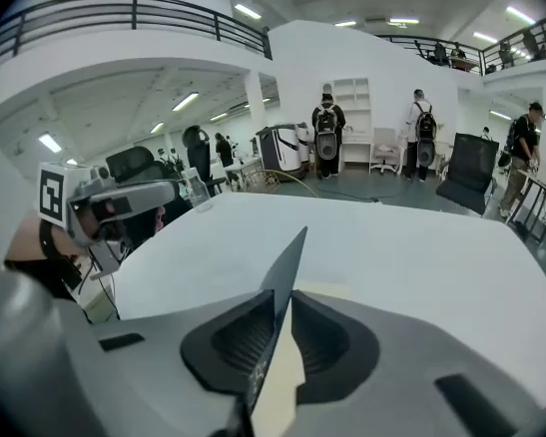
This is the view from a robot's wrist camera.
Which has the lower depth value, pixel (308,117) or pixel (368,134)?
pixel (368,134)
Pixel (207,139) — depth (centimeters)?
about 113.2 cm
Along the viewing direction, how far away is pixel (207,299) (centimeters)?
about 25.0 cm
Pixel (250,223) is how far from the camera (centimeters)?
about 44.0 cm
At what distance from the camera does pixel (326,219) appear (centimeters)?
about 38.5 cm
